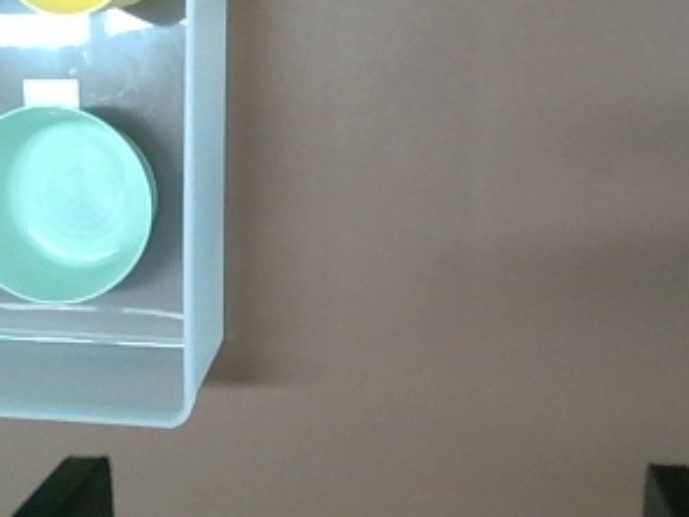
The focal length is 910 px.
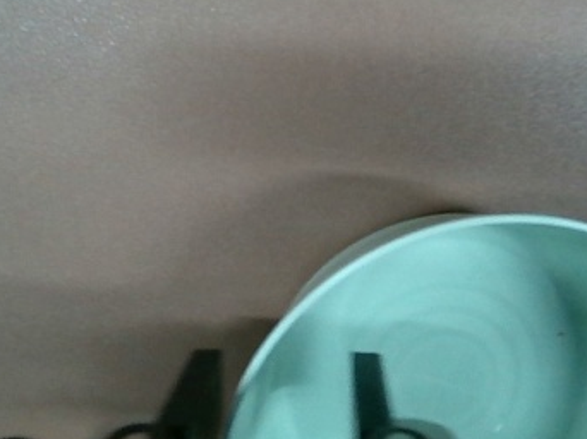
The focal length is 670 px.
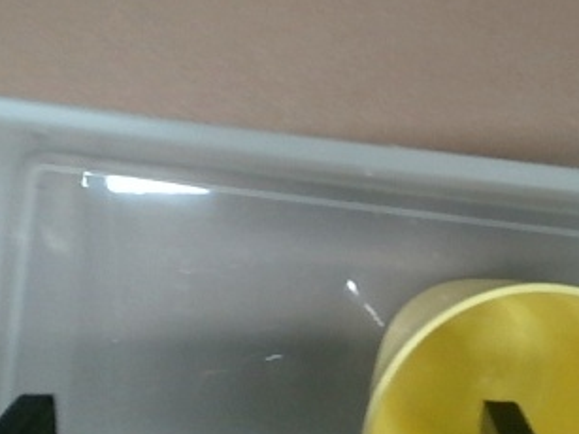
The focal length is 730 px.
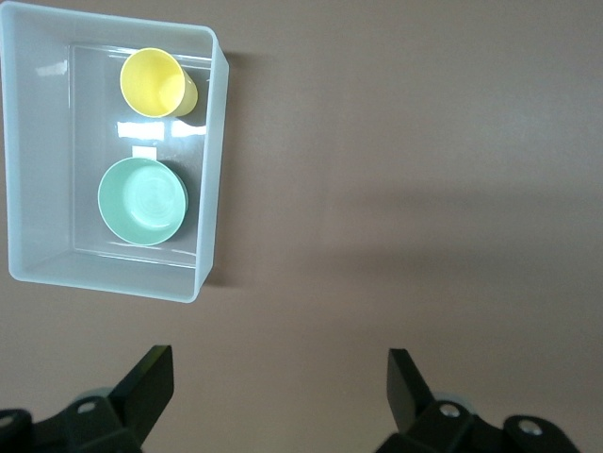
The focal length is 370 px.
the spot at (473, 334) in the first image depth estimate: 0.584 m
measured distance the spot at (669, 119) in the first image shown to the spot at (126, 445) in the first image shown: 0.413 m
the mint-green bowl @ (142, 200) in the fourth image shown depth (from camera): 0.531 m
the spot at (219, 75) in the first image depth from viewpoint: 0.550 m
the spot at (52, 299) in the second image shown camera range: 0.179 m
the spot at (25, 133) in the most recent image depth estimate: 0.451 m
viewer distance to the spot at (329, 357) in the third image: 0.246 m
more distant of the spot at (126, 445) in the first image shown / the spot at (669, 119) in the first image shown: The spot at (126, 445) in the first image shown
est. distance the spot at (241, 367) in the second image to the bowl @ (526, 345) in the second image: 0.079 m
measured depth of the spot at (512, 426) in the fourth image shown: 0.097 m
